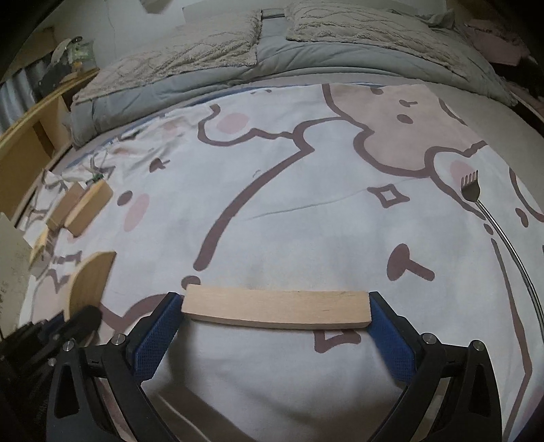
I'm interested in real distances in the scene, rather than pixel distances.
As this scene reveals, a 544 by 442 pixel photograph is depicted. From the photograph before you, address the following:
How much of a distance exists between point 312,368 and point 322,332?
19mm

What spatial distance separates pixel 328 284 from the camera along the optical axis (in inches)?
4.30

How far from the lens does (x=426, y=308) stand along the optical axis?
8.8 cm

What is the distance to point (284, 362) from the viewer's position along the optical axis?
0.087 meters

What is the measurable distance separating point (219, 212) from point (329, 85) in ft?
0.824

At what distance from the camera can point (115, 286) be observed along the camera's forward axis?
0.126 metres

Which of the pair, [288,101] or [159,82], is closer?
[288,101]

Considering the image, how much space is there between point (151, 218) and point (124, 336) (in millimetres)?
124

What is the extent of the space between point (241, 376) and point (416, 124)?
319mm

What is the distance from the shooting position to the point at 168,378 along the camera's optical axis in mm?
84

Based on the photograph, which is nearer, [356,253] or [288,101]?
[356,253]

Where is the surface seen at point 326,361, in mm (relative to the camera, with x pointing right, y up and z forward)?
(25, -60, 84)

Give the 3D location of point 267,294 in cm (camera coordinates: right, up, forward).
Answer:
(-0.3, -2.9, 10.1)

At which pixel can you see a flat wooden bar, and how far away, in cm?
(275,308), 9.6 cm

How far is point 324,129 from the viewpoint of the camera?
8.25 inches

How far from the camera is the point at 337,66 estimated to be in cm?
44.5

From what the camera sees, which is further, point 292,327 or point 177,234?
point 177,234

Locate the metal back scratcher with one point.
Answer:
(471,188)

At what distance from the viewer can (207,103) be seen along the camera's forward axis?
0.270 metres
